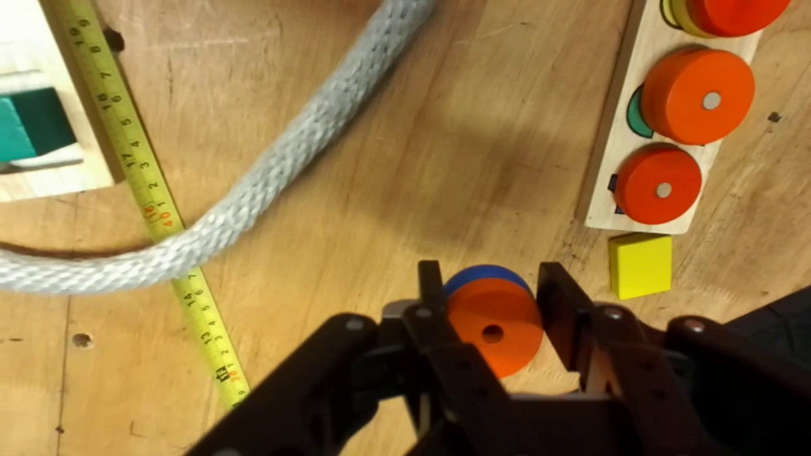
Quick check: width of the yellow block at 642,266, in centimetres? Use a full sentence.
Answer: Measured across, the yellow block at 642,266 comes to 3 centimetres.
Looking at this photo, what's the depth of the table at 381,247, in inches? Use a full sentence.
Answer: The estimated depth of the table at 381,247 from the camera is 10 inches.
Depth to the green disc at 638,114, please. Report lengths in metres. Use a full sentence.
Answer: The estimated depth of the green disc at 638,114 from the camera is 0.21 metres.
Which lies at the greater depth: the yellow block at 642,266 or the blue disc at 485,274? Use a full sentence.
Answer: Comparing the yellow block at 642,266 with the blue disc at 485,274, the object at greater depth is the yellow block.
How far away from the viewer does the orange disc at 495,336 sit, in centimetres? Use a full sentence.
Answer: From the lens, the orange disc at 495,336 is about 16 centimetres away.
